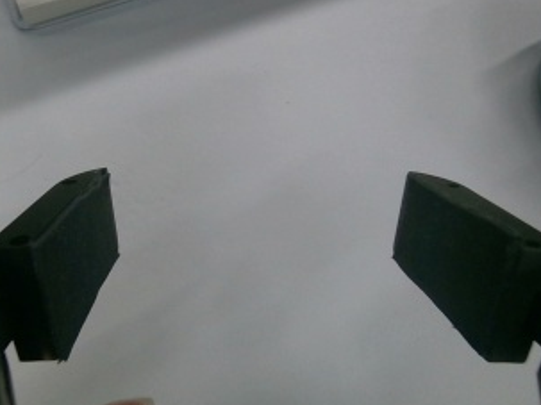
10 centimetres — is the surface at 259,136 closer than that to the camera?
No
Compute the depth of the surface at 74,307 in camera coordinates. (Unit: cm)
7.8
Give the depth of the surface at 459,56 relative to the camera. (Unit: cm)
23.9
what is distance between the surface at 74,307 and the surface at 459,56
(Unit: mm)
247
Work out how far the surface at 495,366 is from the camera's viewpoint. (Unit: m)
0.164
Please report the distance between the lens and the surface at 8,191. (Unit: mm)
157
